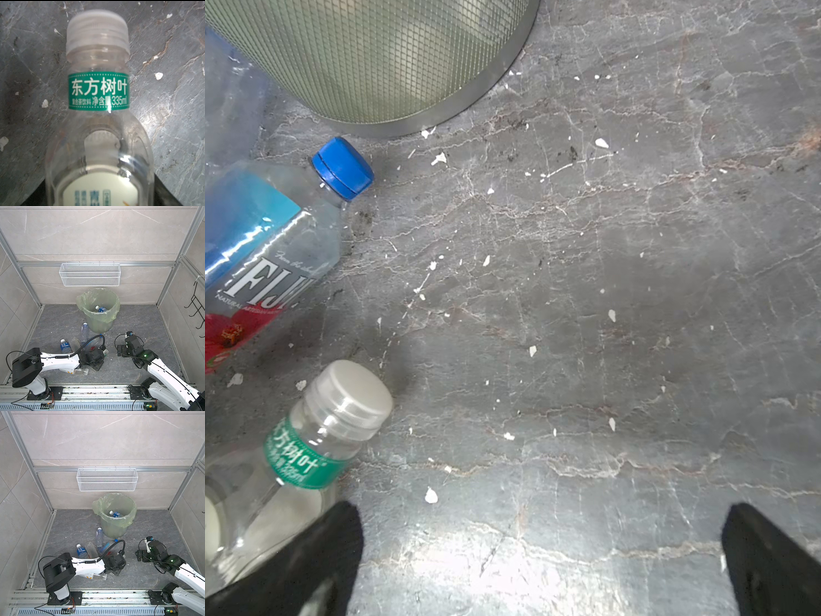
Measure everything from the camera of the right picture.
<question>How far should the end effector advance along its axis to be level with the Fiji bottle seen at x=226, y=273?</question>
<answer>0.13m.</answer>
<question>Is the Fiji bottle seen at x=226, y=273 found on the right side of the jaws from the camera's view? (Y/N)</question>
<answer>N.</answer>
